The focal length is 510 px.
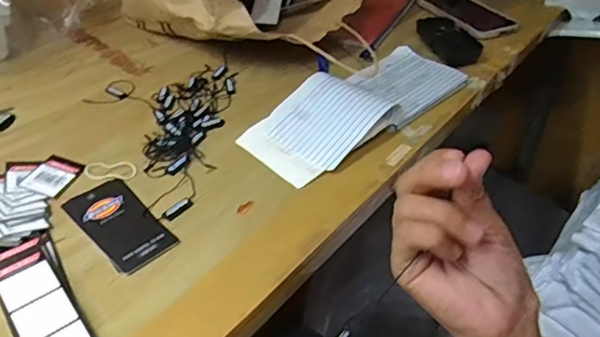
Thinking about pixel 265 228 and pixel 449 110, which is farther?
pixel 449 110

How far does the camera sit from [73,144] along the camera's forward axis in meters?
0.519

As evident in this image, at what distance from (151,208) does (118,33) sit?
0.371m

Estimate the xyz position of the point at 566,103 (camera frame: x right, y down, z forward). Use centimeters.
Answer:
(54.6, -13.4, 102.5)

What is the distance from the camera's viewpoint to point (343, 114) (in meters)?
0.516

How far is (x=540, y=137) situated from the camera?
114.0 centimetres

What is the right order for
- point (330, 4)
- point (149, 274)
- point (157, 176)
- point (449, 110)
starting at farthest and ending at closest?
1. point (330, 4)
2. point (449, 110)
3. point (157, 176)
4. point (149, 274)

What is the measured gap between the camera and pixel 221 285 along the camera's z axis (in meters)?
0.381

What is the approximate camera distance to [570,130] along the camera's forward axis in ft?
3.619

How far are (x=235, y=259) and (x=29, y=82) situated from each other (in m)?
0.382

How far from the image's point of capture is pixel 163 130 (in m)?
0.525

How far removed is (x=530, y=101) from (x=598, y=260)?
1.689ft

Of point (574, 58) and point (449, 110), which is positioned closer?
point (449, 110)

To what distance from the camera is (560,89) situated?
0.985 metres

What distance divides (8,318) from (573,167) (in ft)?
3.977

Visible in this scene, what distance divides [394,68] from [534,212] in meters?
0.700

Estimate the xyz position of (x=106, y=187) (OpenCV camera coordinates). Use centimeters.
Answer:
(-17.6, 1.7, 46.6)

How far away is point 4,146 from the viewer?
513mm

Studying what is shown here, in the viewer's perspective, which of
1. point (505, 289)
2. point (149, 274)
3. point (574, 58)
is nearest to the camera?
point (505, 289)

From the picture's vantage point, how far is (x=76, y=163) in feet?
1.613

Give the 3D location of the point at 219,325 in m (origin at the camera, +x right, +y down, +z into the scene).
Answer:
(-0.055, 0.108, 0.355)

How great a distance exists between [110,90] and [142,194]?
0.197 meters

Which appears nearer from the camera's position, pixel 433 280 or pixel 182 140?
pixel 433 280
